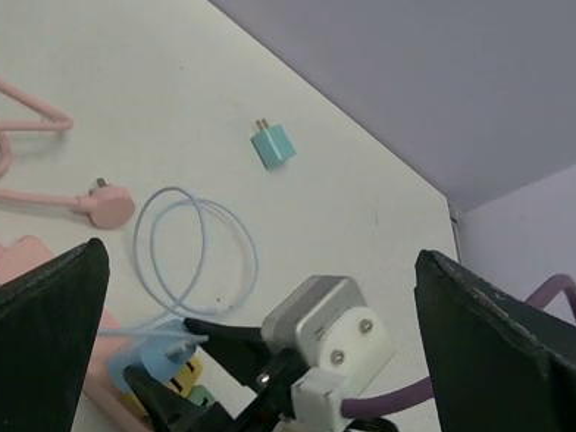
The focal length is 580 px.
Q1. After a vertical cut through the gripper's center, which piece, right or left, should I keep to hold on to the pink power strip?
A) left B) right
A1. A

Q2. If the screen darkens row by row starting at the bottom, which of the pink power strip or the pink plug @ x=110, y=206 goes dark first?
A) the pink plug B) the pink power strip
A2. B

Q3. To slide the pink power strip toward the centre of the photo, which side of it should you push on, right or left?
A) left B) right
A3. A

